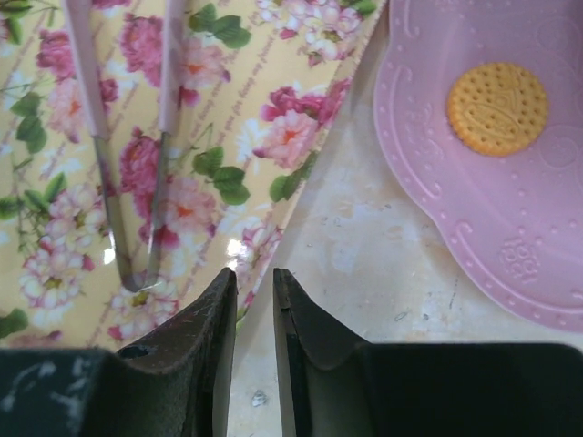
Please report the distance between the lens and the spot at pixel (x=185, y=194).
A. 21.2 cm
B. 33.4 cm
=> A. 21.2 cm
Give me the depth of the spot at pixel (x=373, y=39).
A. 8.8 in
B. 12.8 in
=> A. 8.8 in
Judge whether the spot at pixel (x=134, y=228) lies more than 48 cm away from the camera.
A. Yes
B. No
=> B. No
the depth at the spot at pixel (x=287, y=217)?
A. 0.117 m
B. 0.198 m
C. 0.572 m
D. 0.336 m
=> B. 0.198 m
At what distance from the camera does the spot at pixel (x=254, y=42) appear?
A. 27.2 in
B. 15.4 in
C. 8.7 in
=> C. 8.7 in
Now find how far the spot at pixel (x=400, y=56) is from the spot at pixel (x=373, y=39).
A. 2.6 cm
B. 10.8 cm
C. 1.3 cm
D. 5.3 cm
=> A. 2.6 cm
